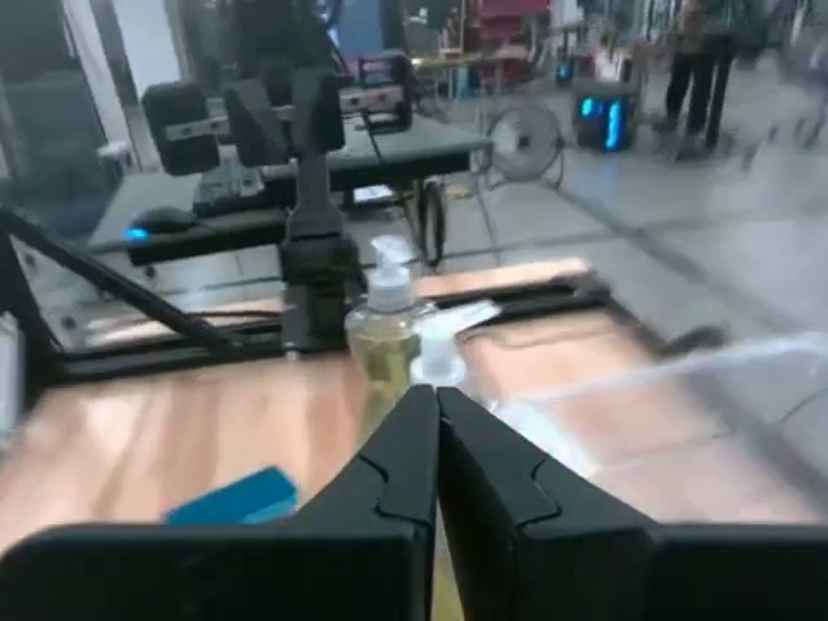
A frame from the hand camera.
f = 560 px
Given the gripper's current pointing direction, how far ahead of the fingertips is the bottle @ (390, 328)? 22.7 centimetres.
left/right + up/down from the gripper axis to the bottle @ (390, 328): Left by 0.4 centimetres / down by 7.5 centimetres.
